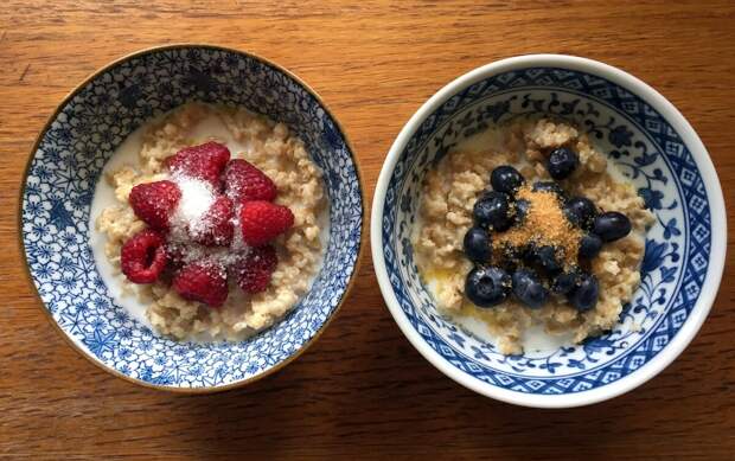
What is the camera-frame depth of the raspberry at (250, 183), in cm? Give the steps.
Edge pixels: (223, 186), (276, 186)
Real size across the line of sight: about 2.1 cm
Size in pixels = 276 - 223 = 53 px
Focal length: about 590 px
Distance = focal length * real size / size in pixels = 590 * 2.1 / 53 = 23.4 cm
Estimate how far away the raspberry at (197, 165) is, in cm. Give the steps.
Edge pixels: (164, 163), (222, 183)
Real size across the line of sight: about 2.5 cm
Size in pixels = sqrt((222 - 164)^2 + (183 - 163)^2) = 61 px
Distance = focal length * real size / size in pixels = 590 * 2.5 / 61 = 24.2 cm
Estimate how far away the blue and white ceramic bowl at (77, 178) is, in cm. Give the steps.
Edge pixels: (192, 44), (192, 391)
Real size across the line of sight: about 13.8 cm
Size in pixels = 391 - 44 = 347 px
Distance = focal length * real size / size in pixels = 590 * 13.8 / 347 = 23.5 cm
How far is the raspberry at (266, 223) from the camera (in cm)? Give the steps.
Edge pixels: (238, 222), (294, 222)
Real size across the line of sight: about 2.1 cm
Size in pixels = 294 - 238 = 56 px
Distance = focal length * real size / size in pixels = 590 * 2.1 / 56 = 22.1 cm
